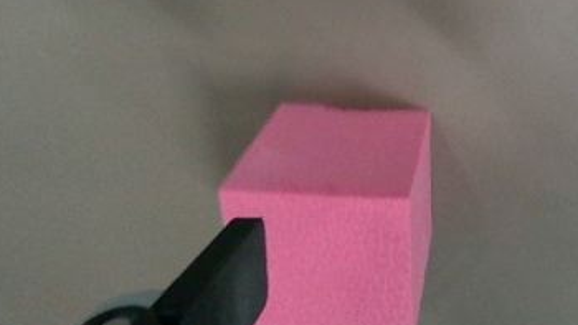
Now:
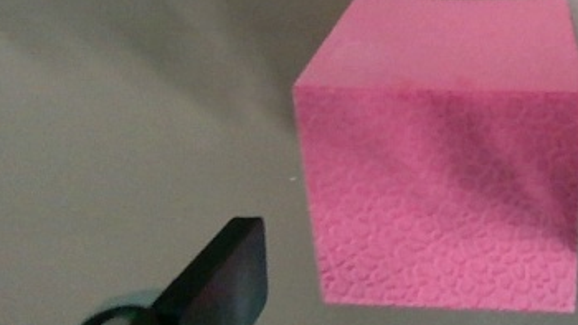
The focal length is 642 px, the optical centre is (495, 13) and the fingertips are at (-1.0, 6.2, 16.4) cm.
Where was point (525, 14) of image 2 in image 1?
[396, 127]
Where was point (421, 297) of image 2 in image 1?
out of view
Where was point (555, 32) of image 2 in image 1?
[412, 144]
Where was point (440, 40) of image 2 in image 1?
[324, 153]
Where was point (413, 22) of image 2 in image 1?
[314, 133]
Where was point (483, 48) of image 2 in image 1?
[351, 161]
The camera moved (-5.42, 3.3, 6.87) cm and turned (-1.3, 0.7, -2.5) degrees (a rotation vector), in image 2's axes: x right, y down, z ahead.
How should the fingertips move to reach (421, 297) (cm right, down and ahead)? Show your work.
Same point in image 1: out of view, so can't triangulate
Estimated depth: about 14.4 cm
Right of the camera = (x - centre x) * depth / focal length = (421 - 495) * 14.4 / 642 = -1.7 cm
Down from the camera = (y - centre y) * depth / focal length = (297 - 13) * 14.4 / 642 = 6.4 cm
Offset = (right, down, depth) - fingertips = (-1.7, 6.4, 14.4) - (-1.0, 6.2, 16.4) = (-0.7, 0.2, -2.0) cm
Between the fingers? yes
